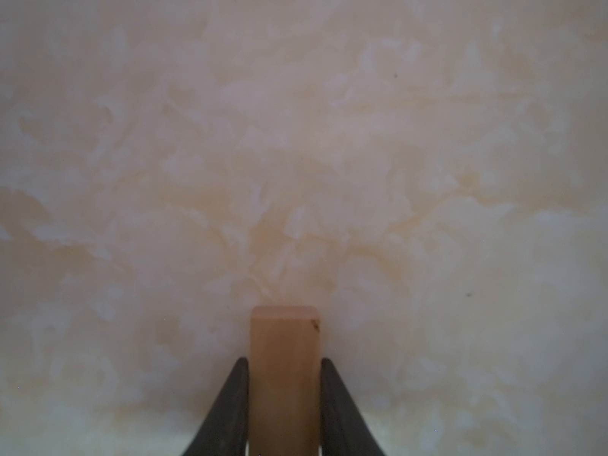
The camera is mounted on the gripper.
1. Looking at this photo, what's the depth of pixel (364, 235)?
1) 3.9 inches 2) 2.4 inches 3) 1.5 inches 4) 0.9 inches
1
2. From this vantage point, how far off is the held block at (284, 335)?
1) 3.2 inches 2) 6.1 inches 3) 1.7 inches
1
3. Work out how far pixel (535, 177) is from the camera's viewpoint.
1) 0.4 inches 2) 2.0 inches 3) 4.2 inches 4) 0.9 inches
3
4. camera to pixel (10, 146) distance pls
1) 1.1 inches 2) 1.9 inches 3) 3.5 inches
3
5. Which one's nearer, pixel (235, 442) or pixel (423, 192)?
1) pixel (235, 442) 2) pixel (423, 192)
1
6. What's the camera depth reading for pixel (317, 236)?
1) 3.9 inches 2) 17.1 inches 3) 8.1 inches
1
7. Work out how far pixel (423, 192) is from pixel (235, 442).
1) 18.4 inches 2) 8.5 inches 3) 3.9 inches
3
